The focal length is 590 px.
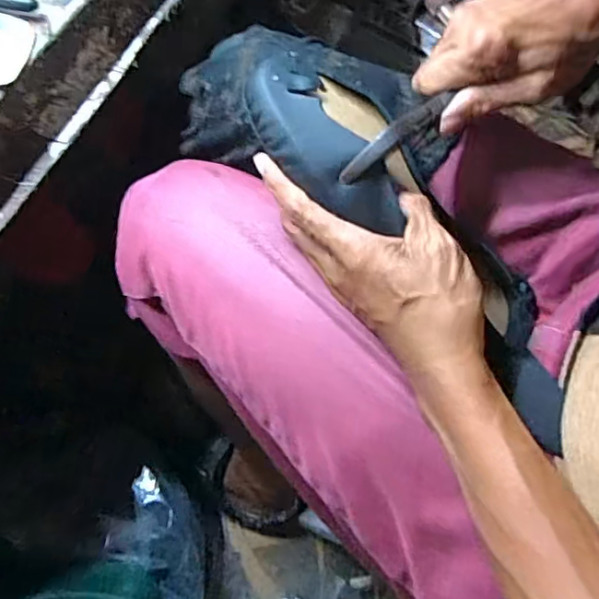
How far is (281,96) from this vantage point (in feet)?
1.272

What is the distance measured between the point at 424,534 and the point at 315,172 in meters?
0.232

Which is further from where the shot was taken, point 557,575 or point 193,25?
point 193,25

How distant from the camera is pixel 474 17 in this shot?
1.208 ft

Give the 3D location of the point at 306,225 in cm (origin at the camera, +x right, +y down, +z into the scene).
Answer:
(0.4, -5.0, 39.0)

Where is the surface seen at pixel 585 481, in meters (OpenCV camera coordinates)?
(0.153, 0.096, 0.353)

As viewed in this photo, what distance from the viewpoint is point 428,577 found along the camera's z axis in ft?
1.296

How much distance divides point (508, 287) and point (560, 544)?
0.189 meters

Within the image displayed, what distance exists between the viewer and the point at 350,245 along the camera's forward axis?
37.9cm

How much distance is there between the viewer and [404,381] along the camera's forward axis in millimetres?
401

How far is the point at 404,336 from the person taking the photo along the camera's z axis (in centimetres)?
37.8

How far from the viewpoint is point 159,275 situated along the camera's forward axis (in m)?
0.458

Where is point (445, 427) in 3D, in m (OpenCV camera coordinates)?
(0.082, 0.071, 0.363)

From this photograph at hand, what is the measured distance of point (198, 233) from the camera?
0.438 metres

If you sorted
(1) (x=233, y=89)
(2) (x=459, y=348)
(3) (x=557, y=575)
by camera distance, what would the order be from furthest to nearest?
(1) (x=233, y=89), (2) (x=459, y=348), (3) (x=557, y=575)

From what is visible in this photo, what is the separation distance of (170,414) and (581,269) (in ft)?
1.680

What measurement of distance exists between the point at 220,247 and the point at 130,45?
0.632 feet

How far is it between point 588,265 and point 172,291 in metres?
0.305

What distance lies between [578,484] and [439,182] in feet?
0.700

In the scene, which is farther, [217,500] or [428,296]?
[217,500]

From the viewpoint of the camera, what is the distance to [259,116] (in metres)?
0.394

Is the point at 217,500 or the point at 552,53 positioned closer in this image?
the point at 552,53

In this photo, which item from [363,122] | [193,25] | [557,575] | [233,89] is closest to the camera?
[557,575]
